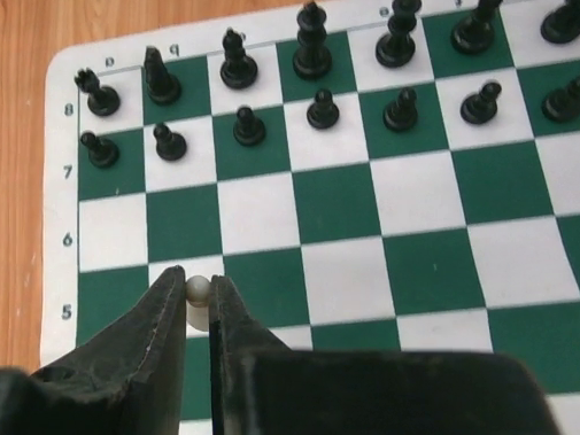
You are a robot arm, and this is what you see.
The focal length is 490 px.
(1) Depth estimate for the board at (425, 251), please.
Solution: Approx. 9.1 in.
(2) What is the distance between the camera and the white pawn at (198, 288)?
Solution: Approx. 5.7 in.
(3) how far away is the surface at (308, 323) from the white pawn at (198, 288)
Solution: Approx. 3.6 in.
(4) How much distance separates the camera from the surface at (218, 154)?
Solution: Approx. 9.8 in.
